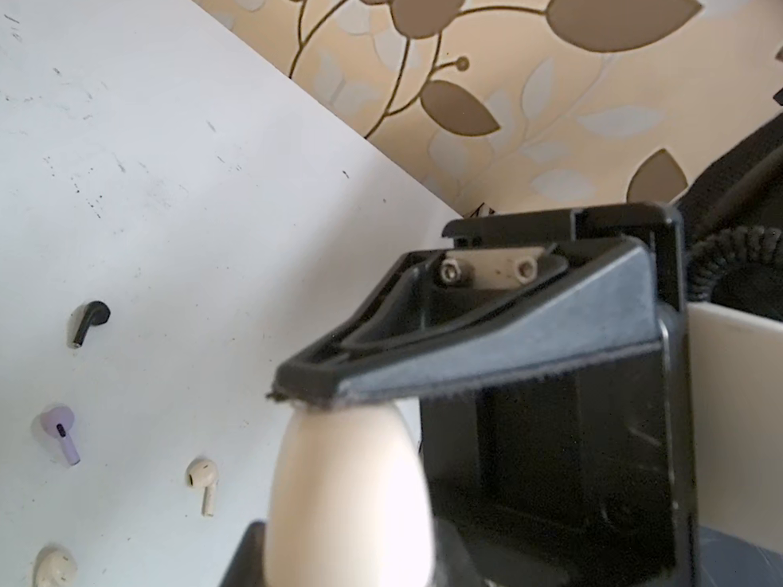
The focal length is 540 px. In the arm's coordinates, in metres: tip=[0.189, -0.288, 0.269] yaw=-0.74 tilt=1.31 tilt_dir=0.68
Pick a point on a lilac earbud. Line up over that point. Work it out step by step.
Lilac earbud: pixel (58, 420)
Going straight down, the gripper lands at: (347, 557)
Gap right in the picture ≈ -0.059 m
Gap up in the picture ≈ 0.130 m
Picture right, in the arm's axes = (cos(yaw), sin(yaw)) = (cos(-0.74), sin(-0.74)) = (0.738, -0.674)
Picture up, in the arm's axes = (-sin(yaw), cos(yaw)) = (0.674, 0.738)
Move = gap right · picture right + gap up · picture up = -0.059 · (0.738, -0.674) + 0.130 · (0.674, 0.738) = (0.044, 0.136) m
Target = tip + move = (0.189, -0.288) + (0.044, 0.136) = (0.233, -0.152) m
Distance to move = √(0.044² + 0.136²) = 0.143 m
Lined up to begin with (within 0.02 m)? 0.143 ≥ 0.02, so no
